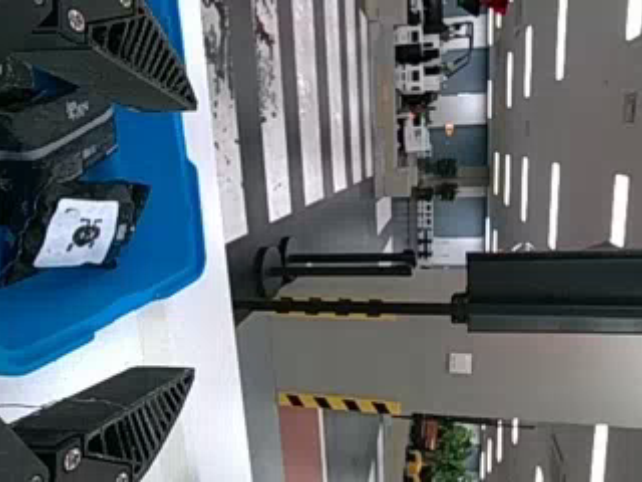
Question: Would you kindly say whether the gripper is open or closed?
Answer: Open

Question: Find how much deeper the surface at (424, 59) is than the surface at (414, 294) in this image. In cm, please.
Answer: About 638 centimeters

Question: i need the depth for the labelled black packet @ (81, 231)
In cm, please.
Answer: About 34 centimeters

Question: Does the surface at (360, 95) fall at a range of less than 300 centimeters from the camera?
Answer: Nope

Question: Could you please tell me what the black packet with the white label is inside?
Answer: A blue bin

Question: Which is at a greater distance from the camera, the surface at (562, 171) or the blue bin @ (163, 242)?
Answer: The surface at (562, 171)

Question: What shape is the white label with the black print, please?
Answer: Roughly square

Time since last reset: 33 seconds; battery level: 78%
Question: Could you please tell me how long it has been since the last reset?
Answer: It has been 33 seconds since the last reset.

